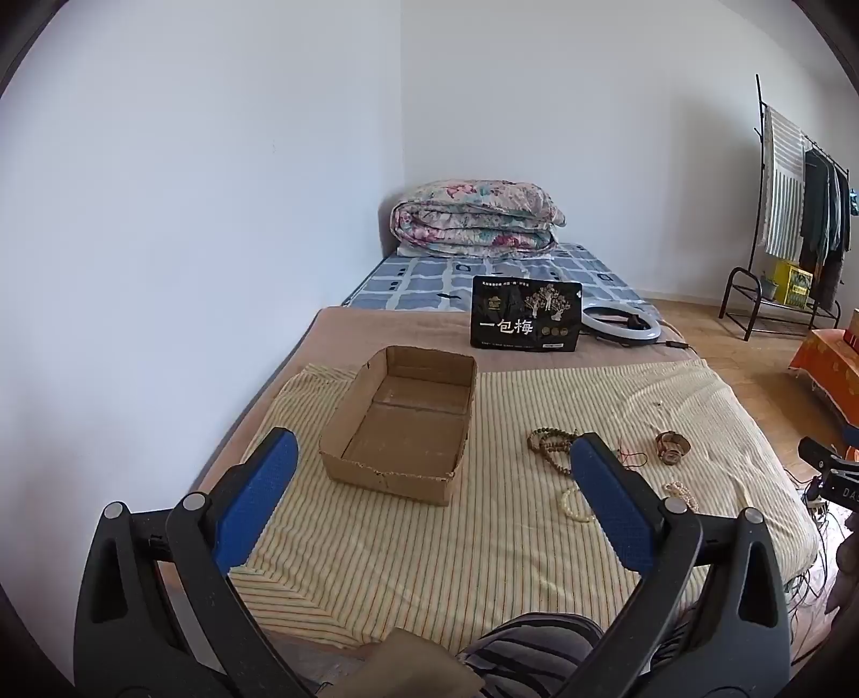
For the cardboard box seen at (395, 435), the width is 19cm.
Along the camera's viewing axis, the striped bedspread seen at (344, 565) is 29cm out.
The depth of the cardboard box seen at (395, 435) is 47cm.
